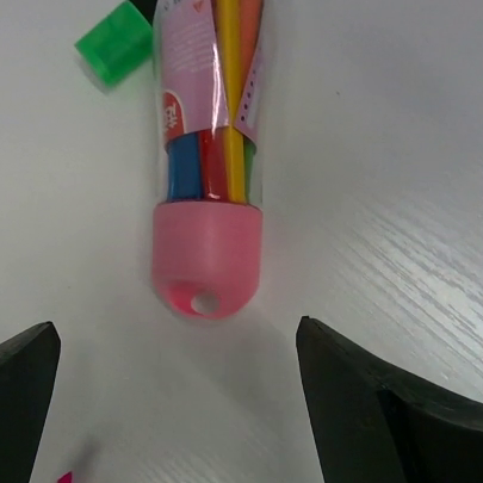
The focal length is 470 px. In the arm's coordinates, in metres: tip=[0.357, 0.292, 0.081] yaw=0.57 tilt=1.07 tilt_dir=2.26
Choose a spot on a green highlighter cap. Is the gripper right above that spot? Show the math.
Green highlighter cap: at (113, 35)
Going straight down, the gripper lands at: (207, 337)
Gap right in the image: about -0.033 m
Gap up in the image: about 0.128 m
Image right, in the arm's axes = (cos(yaw), sin(yaw)) = (cos(0.57), sin(0.57)) = (0.842, 0.540)
Image up, in the arm's axes = (-sin(yaw), cos(yaw)) = (-0.540, 0.842)
Move = gap right * image right + gap up * image up = -0.033 * (0.842, 0.540) + 0.128 * (-0.540, 0.842) = (-0.097, 0.090) m
Target = tip + move = (0.357, 0.292) + (-0.097, 0.090) = (0.260, 0.382) m
Distance to move = sqrt((-0.097)^2 + 0.090^2) = 0.132 m
Lined up (within 0.02 m)? 0.132 >= 0.02, so no
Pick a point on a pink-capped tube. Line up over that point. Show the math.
Pink-capped tube: at (208, 159)
Going straight down, the gripper lands at: (207, 337)
Gap right in the image: about 0.010 m
Gap up in the image: about 0.059 m
Image right, in the arm's axes = (cos(yaw), sin(yaw)) = (cos(0.57), sin(0.57)) = (0.842, 0.540)
Image up, in the arm's axes = (-sin(yaw), cos(yaw)) = (-0.540, 0.842)
Move = gap right * image right + gap up * image up = 0.010 * (0.842, 0.540) + 0.059 * (-0.540, 0.842) = (-0.023, 0.055) m
Target = tip + move = (0.357, 0.292) + (-0.023, 0.055) = (0.334, 0.347) m
Distance to move = sqrt((-0.023)^2 + 0.055^2) = 0.060 m
Lined up already (within 0.02 m)? 0.060 >= 0.02, so no
